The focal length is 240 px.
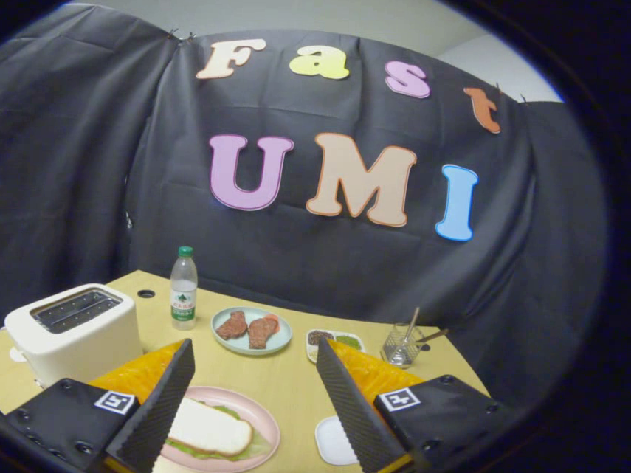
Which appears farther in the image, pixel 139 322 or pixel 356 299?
pixel 356 299

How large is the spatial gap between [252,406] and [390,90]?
1.226 metres

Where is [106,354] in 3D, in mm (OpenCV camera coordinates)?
(-286, 197, 206)

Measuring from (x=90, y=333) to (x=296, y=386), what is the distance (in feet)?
1.263

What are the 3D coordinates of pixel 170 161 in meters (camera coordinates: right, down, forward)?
(-0.581, -0.371, 0.828)

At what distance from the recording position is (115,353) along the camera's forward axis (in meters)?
0.227

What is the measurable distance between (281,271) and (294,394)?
56.8 centimetres

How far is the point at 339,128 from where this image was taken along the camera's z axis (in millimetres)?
828

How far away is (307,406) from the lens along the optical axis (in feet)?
1.096

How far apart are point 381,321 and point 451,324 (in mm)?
342

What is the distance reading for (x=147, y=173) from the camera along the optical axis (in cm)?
78.1

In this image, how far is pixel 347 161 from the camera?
843 millimetres

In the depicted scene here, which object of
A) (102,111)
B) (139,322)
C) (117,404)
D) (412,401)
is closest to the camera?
(117,404)

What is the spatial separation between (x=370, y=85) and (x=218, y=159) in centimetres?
73.9

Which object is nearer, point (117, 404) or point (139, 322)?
point (117, 404)

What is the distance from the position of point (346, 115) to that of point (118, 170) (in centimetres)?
94.1

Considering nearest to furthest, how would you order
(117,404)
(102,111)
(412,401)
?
1. (117,404)
2. (412,401)
3. (102,111)

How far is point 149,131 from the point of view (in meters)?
0.772

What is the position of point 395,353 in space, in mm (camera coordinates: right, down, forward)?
(222, 330, 530)

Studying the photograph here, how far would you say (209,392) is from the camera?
28.2 centimetres

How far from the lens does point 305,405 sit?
0.338 meters

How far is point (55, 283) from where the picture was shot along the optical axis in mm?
449

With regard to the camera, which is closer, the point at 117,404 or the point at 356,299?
the point at 117,404
